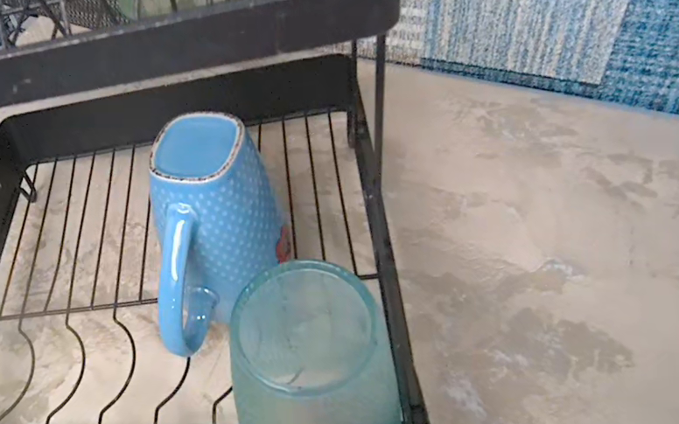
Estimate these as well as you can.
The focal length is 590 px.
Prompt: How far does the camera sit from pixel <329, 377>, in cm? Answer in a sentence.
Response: Relative to the camera, pixel <329, 377> sits at a depth of 23.0 centimetres.

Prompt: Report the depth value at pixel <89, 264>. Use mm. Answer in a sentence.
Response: Relative to the camera, pixel <89, 264> sits at a depth of 413 millimetres.

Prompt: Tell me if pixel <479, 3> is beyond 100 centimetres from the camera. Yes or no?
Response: no

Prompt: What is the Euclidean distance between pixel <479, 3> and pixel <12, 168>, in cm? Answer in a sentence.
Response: In the real scene, pixel <479, 3> and pixel <12, 168> are separated by 39.5 centimetres, point to point.

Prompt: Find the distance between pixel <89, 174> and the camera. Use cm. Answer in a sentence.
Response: Pixel <89, 174> sits 47.3 centimetres from the camera.

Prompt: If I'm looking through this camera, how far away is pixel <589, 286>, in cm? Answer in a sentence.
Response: Pixel <589, 286> appears at a camera distance of 40.9 centimetres.

